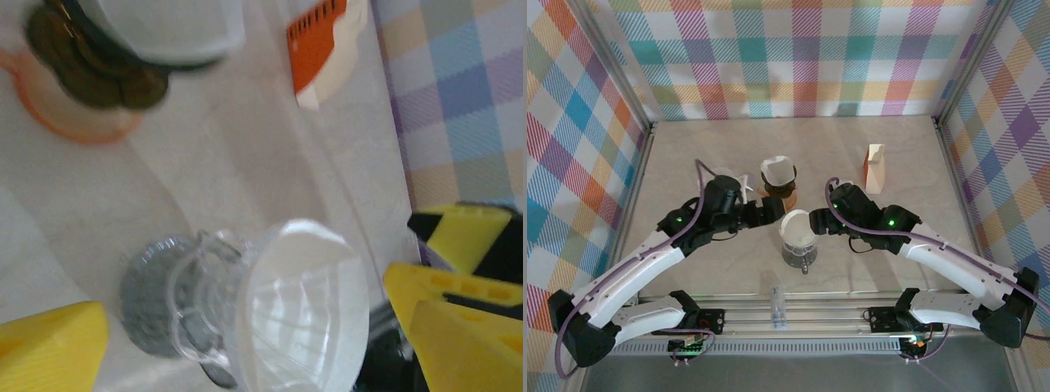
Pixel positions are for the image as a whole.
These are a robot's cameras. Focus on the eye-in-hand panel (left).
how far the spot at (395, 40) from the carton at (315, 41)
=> Best guess: 403 mm.
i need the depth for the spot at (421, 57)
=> The camera is 692 mm from the spot at (421, 57).
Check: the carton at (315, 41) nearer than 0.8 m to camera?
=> Yes
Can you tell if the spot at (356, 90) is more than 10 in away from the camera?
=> Yes
